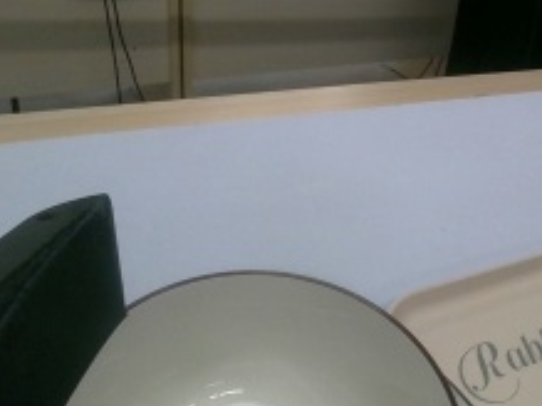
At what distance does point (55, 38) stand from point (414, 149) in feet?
4.072

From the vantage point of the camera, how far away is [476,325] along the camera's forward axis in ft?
0.914

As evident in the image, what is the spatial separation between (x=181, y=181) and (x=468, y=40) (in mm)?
1378

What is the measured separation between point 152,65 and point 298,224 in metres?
1.338

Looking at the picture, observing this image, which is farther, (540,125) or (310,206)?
(540,125)

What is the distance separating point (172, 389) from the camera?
0.194 metres

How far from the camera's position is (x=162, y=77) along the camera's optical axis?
1.607 m

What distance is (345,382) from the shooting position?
0.642ft

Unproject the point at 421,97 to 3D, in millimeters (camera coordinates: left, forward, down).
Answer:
(-175, 603, -122)

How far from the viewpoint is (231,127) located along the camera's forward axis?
18.02 inches

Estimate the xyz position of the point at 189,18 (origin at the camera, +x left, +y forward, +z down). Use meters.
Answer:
(0.231, 1.540, -0.528)

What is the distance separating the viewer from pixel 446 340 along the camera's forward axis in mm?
269

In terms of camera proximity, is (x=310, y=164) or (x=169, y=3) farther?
(x=169, y=3)

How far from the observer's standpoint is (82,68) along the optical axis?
149.1cm

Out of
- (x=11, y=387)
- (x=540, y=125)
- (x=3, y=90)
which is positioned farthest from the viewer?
(x=3, y=90)

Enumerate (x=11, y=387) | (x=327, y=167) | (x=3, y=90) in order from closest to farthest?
(x=11, y=387) < (x=327, y=167) < (x=3, y=90)

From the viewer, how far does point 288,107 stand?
554mm

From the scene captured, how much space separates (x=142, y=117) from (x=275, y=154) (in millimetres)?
158

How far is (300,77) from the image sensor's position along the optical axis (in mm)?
1832

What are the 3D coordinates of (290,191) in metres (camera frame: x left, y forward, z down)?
(-0.015, 0.381, -0.008)

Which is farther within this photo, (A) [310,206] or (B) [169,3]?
(B) [169,3]

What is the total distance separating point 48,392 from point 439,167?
1.284 feet

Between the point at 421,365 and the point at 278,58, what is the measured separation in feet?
5.454
